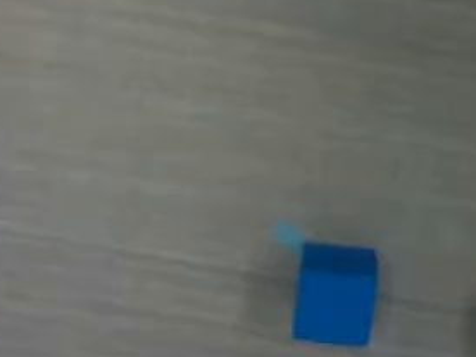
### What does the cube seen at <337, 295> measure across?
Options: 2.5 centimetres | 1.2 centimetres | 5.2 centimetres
2.5 centimetres

